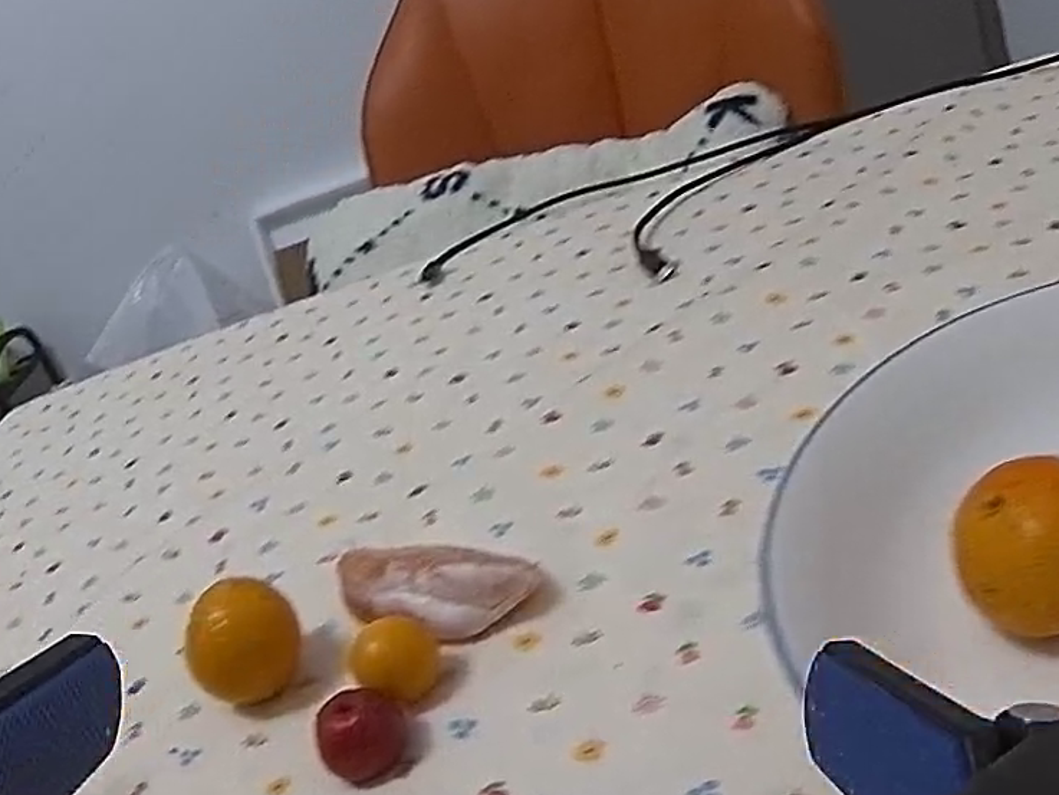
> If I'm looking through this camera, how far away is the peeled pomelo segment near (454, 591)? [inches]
About 11.9 inches.
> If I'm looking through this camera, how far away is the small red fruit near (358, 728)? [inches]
About 10.4 inches.
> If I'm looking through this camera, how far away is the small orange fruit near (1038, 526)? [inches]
About 7.9 inches.
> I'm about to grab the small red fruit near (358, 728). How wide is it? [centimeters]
About 2.3 centimeters.
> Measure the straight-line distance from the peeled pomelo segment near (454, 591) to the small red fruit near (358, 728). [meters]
About 0.054 meters.
